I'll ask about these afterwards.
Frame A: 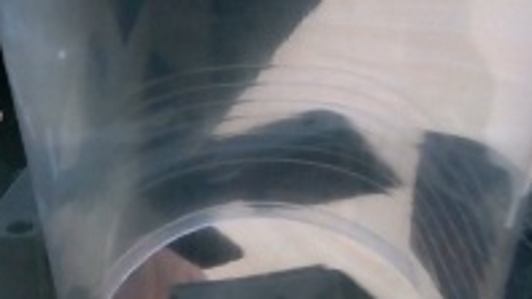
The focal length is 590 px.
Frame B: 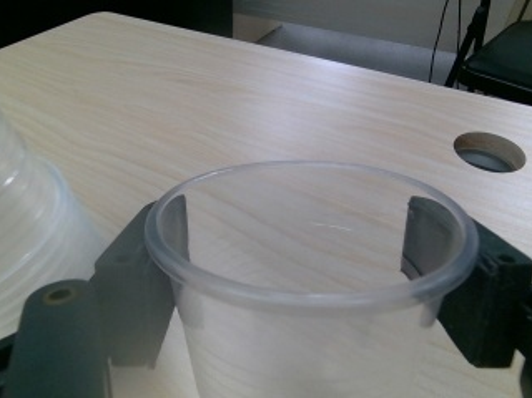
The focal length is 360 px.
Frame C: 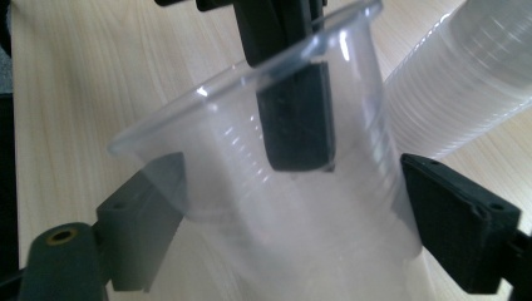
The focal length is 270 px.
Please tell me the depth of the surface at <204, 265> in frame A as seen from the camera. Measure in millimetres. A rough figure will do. Looking through the camera, the surface at <204, 265> in frame A is about 61 mm away.
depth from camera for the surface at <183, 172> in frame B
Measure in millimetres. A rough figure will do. The surface at <183, 172> in frame B is at a depth of 269 mm.
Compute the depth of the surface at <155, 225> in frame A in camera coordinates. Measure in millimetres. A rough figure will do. The surface at <155, 225> in frame A sits 60 mm from the camera.
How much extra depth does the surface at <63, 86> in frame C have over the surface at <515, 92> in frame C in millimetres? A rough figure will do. The camera's distance to the surface at <63, 86> in frame C is greater than its distance to the surface at <515, 92> in frame C by 40 mm.
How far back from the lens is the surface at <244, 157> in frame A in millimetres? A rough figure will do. The camera sees the surface at <244, 157> in frame A at a depth of 56 mm.
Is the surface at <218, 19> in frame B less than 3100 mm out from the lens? yep
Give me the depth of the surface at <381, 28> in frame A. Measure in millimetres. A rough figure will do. The estimated depth of the surface at <381, 28> in frame A from the camera is 51 mm.
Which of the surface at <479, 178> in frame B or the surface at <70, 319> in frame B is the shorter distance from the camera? When the surface at <479, 178> in frame B and the surface at <70, 319> in frame B are compared by distance to the camera, the closer is the surface at <70, 319> in frame B.
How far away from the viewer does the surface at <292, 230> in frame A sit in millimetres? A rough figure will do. The camera is separated from the surface at <292, 230> in frame A by 60 mm.
